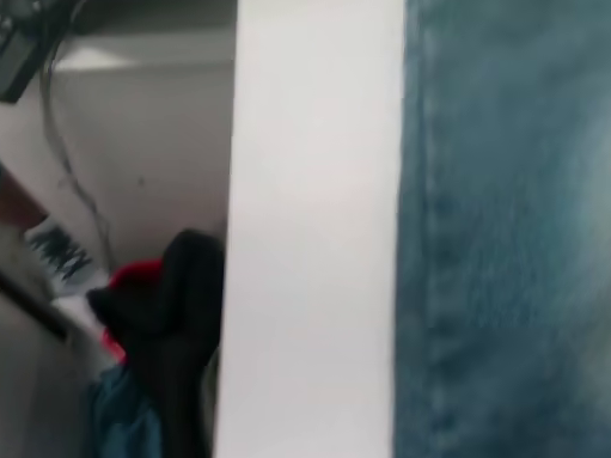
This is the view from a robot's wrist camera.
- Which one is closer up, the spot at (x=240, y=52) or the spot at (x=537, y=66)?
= spot at (x=537, y=66)
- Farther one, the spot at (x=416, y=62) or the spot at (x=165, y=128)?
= spot at (x=165, y=128)
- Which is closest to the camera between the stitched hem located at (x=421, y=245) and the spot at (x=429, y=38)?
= stitched hem located at (x=421, y=245)
